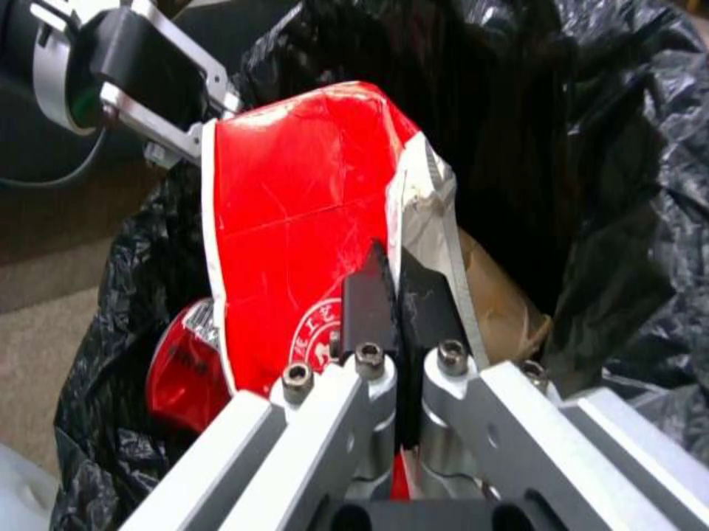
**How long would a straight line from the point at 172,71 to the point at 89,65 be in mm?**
Around 34 millimeters.

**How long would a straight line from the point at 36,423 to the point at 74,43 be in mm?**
Around 541 millimeters.

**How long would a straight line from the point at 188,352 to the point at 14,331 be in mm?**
Around 673 millimeters.

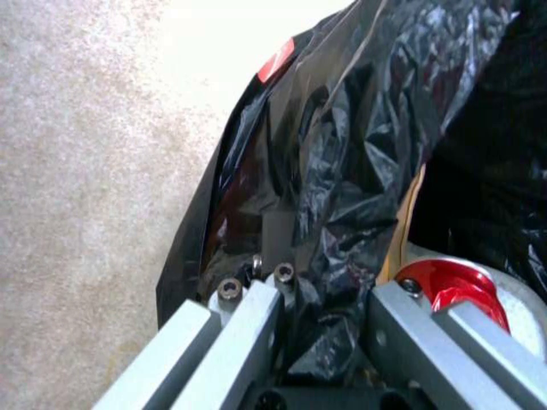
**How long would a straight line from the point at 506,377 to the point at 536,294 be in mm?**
Around 164 millimeters.

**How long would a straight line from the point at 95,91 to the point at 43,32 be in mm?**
Around 80 millimeters.

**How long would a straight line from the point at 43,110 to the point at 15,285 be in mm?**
Around 159 millimeters.

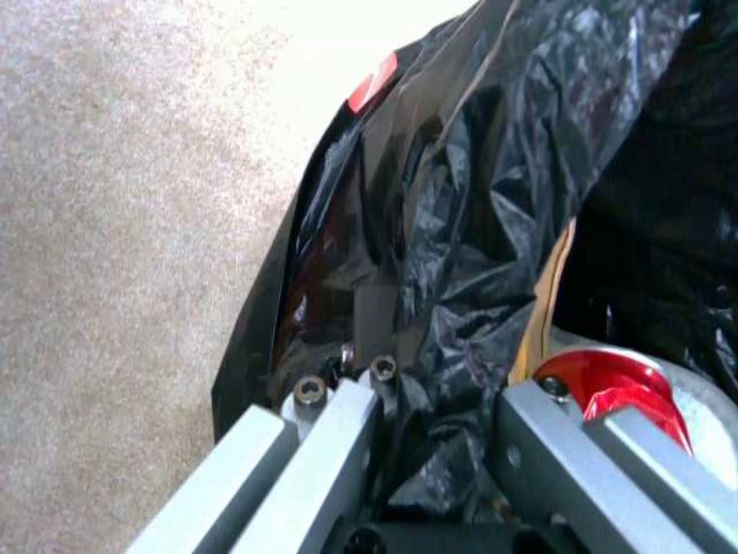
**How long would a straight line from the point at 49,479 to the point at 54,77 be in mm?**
Around 274 millimeters.

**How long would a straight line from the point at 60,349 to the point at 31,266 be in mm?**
Around 57 millimeters.

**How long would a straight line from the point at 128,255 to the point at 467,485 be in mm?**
Around 365 millimeters.

